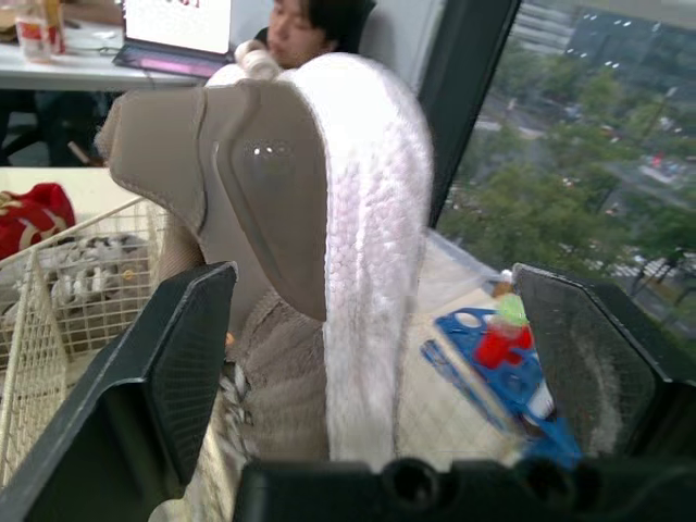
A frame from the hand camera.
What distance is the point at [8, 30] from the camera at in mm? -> In this image, the depth of the point at [8, 30] is roughly 968 mm.
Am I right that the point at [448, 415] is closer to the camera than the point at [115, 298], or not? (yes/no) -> No.
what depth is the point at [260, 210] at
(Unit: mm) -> From where the picture was taken, the point at [260, 210] is about 131 mm away.
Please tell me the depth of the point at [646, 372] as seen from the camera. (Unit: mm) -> From where the picture was taken, the point at [646, 372] is about 62 mm away.
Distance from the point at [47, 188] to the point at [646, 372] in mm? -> From the point at [646, 372] to the point at [47, 188] it is 573 mm.
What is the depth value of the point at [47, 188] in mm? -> The scene depth at the point at [47, 188] is 472 mm.
